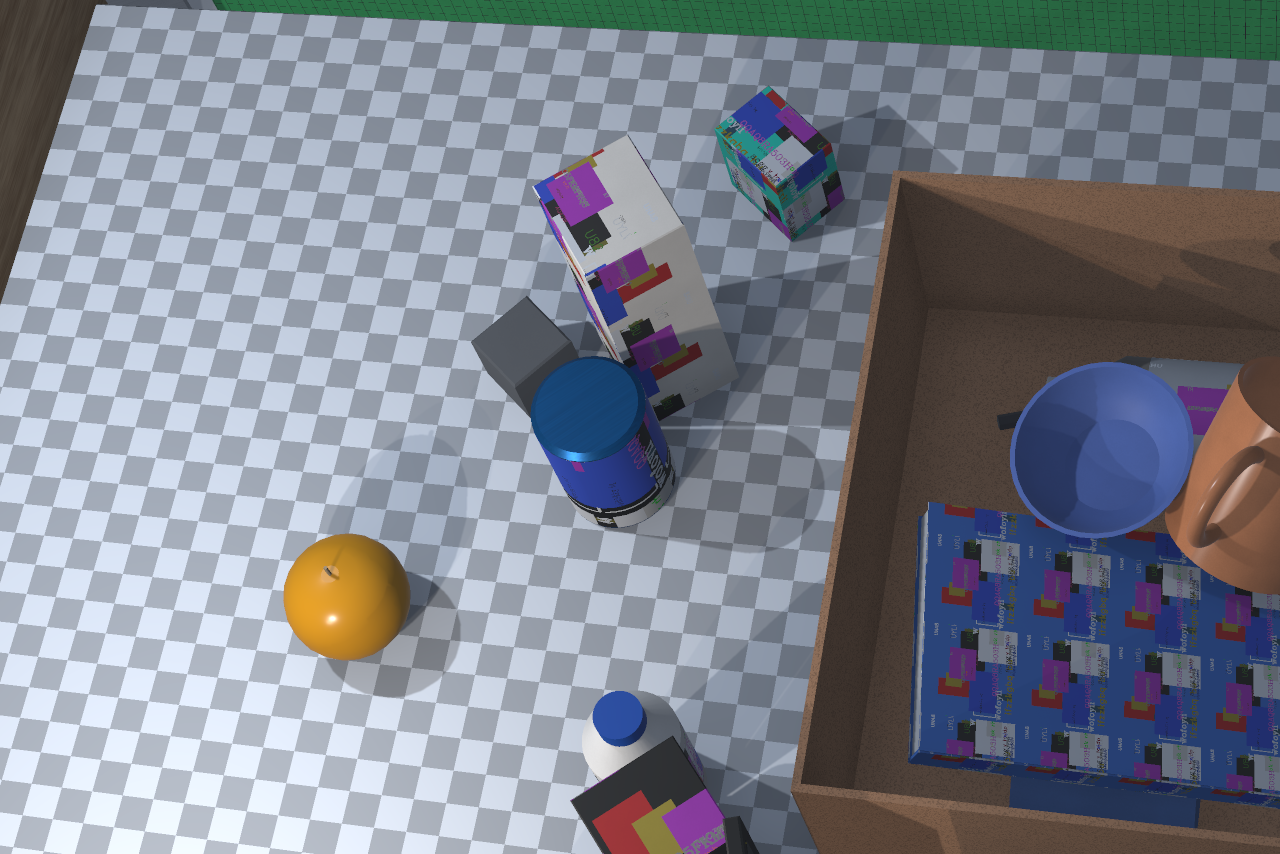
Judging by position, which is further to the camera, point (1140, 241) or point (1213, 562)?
point (1140, 241)

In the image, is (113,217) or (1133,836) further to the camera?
(113,217)

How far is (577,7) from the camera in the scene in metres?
2.229

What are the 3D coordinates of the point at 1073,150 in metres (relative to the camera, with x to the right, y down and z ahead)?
(0.293, -0.187, 1.853)

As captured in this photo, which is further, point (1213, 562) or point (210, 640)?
point (210, 640)

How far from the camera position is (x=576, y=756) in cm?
173.1

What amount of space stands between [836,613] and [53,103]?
787mm

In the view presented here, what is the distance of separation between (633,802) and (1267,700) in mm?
375

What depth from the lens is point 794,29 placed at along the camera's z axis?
2.199m

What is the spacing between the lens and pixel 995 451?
5.784 ft

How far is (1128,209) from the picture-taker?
1.657 m

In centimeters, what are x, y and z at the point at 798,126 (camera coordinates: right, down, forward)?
(10.5, -20.0, 181.8)

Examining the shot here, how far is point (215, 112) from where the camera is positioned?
2010mm

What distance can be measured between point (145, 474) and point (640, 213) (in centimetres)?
44.1

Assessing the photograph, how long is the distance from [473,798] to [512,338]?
30.7cm

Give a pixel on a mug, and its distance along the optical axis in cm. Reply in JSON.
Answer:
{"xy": [1236, 486], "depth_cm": 152.1}

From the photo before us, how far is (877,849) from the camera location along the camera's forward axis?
5.198 feet

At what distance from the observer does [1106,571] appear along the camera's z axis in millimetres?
1591
